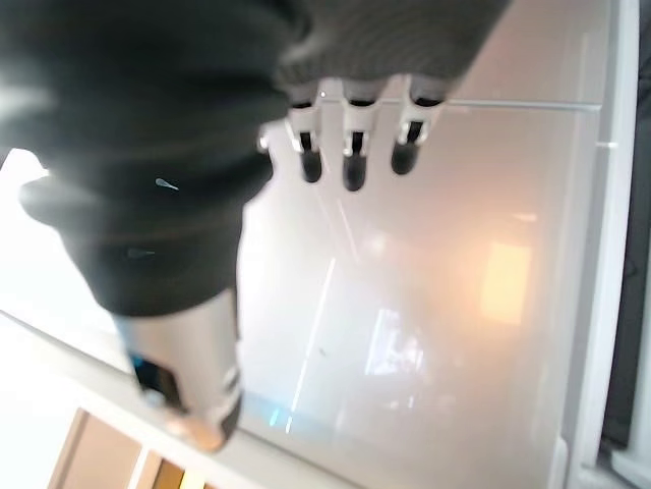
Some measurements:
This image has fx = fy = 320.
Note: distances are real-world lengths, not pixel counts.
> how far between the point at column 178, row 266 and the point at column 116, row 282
0.012 m.
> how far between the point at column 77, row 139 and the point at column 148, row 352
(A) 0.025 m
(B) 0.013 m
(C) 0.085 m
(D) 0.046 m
D
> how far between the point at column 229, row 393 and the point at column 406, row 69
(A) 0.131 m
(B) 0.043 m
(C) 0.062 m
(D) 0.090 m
D
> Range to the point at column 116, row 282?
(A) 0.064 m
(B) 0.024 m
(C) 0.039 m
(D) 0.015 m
A
